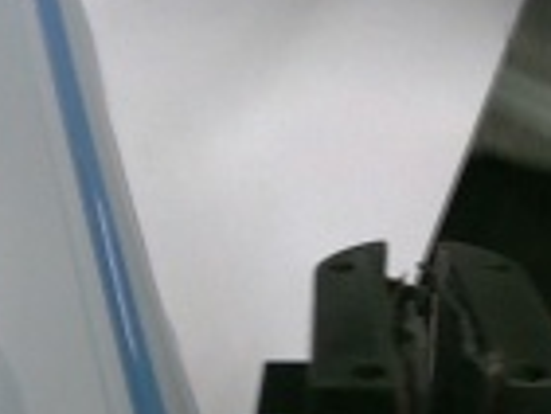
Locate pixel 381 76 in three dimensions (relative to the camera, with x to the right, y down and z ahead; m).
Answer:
(0.035, -0.043, 0.284)

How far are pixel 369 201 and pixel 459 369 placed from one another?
0.17 metres

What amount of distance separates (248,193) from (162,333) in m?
0.05

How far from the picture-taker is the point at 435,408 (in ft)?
0.27

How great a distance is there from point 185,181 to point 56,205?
0.04 meters

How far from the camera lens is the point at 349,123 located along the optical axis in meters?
0.27

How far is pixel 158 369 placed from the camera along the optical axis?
0.20 meters

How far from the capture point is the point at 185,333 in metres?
0.21

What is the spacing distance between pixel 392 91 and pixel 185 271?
102 millimetres

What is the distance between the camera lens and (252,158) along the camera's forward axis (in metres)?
0.25

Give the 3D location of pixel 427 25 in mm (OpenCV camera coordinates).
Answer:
(55, -64, 308)

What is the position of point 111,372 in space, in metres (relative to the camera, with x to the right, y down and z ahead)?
(-0.037, 0.039, 0.196)

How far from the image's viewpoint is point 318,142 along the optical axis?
25.8 centimetres

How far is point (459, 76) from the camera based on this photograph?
0.956ft

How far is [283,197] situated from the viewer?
0.792ft

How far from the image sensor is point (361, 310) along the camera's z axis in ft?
0.31

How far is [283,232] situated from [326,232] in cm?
1.2
